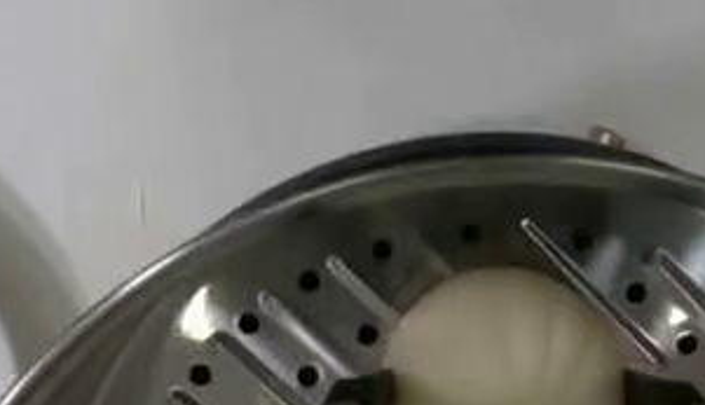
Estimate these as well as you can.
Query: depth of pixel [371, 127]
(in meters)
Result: Depth: 0.379 m.
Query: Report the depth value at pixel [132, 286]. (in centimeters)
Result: 17.6 cm.
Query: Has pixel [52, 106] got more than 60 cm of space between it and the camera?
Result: no
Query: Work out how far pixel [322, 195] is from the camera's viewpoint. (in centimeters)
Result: Looks like 20.2 cm.
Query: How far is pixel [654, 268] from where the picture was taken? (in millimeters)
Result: Its depth is about 235 mm.
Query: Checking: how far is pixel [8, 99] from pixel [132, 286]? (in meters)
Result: Somewhere around 0.254 m.
